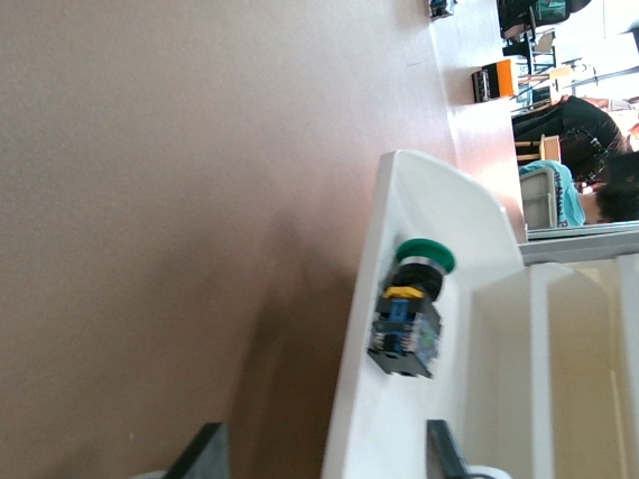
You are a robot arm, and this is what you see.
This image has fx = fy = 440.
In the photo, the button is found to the right of the gripper.
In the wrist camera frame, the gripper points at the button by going up.
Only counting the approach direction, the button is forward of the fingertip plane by 3 in.
